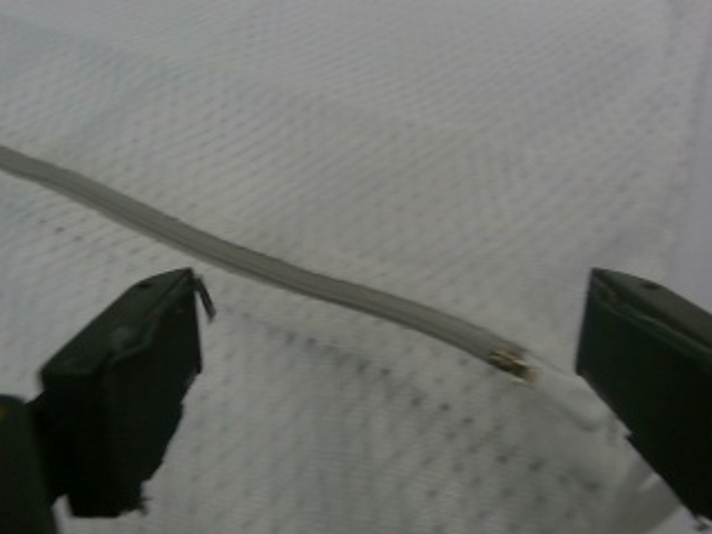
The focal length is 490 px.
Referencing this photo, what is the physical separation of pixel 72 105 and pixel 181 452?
15.4 cm

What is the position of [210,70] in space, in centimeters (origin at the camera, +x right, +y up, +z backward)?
(-6.3, 8.5, -20.7)

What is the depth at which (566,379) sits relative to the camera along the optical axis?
0.13m

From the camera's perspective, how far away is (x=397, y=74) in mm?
198

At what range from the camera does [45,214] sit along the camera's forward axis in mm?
171

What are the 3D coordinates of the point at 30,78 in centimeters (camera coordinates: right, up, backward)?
(-14.3, 8.3, -20.7)

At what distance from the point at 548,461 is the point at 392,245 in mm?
75

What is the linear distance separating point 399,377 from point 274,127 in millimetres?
109

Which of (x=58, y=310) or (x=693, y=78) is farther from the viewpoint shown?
(x=693, y=78)

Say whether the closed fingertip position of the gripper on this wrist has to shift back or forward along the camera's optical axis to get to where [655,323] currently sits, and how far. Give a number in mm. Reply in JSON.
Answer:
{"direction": "back", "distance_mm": 38}

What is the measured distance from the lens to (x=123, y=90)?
0.20 metres

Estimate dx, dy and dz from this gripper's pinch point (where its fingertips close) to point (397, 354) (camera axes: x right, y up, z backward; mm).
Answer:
(5, -18, -25)

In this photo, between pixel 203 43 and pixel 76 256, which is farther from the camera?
pixel 203 43

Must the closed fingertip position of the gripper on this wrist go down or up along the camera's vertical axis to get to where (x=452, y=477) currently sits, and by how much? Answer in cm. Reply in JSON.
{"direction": "down", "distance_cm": 4.6}

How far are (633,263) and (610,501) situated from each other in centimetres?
7.6

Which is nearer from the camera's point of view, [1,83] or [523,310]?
[523,310]

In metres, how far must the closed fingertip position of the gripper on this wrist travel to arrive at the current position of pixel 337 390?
0.04

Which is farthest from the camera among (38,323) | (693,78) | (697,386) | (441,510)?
(693,78)

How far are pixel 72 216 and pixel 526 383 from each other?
16.1cm

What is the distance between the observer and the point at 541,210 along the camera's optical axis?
0.523 feet

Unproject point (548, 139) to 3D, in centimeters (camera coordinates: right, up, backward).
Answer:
(6.9, 4.6, -17.5)

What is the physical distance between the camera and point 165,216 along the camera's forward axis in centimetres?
16.9

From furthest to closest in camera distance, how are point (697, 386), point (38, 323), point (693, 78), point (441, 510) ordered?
point (693, 78) > point (38, 323) > point (441, 510) > point (697, 386)

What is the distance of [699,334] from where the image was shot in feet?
0.23

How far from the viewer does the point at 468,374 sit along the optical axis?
13.3cm

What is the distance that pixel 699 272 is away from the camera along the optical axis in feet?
0.48

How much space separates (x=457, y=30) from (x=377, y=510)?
0.19 metres
